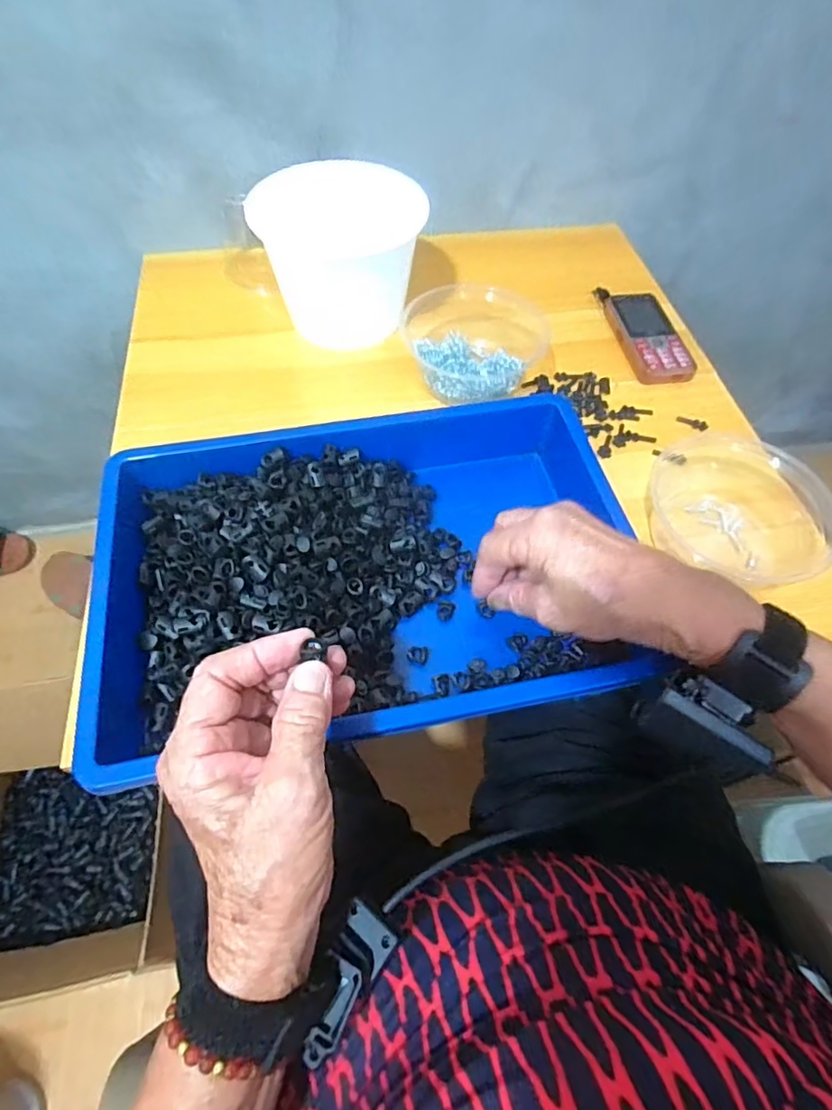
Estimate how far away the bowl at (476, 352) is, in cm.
54.0
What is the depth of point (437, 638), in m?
0.39
